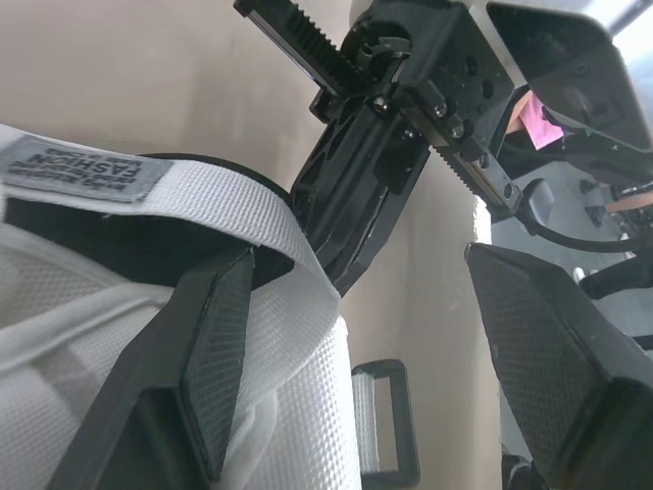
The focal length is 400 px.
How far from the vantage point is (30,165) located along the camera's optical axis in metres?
0.094

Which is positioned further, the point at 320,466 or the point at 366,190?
the point at 366,190

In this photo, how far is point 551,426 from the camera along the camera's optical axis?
0.215ft

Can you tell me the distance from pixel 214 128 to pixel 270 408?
12.5 cm

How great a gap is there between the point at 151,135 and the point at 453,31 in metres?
0.109

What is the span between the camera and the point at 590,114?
10.7 centimetres

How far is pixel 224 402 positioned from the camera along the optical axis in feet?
0.240

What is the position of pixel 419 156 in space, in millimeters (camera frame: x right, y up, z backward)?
(29, 27, -127)

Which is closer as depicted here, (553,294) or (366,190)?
(553,294)

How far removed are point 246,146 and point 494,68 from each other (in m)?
0.106

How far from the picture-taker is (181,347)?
0.199ft

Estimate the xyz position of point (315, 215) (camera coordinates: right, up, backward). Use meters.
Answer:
(-0.004, 0.007, -0.111)

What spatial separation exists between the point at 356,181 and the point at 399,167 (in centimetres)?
1.7

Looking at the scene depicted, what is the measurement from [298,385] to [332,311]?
0.020m

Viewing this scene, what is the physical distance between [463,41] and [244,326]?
9.5 cm

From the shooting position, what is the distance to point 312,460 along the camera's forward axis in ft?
0.267

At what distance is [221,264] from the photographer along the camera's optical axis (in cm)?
8.4

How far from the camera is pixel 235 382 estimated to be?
0.079 meters

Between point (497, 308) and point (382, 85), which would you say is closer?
point (497, 308)

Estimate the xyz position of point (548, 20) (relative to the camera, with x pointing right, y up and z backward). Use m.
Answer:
(0.050, 0.050, -0.091)

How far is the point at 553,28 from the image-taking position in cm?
9.1
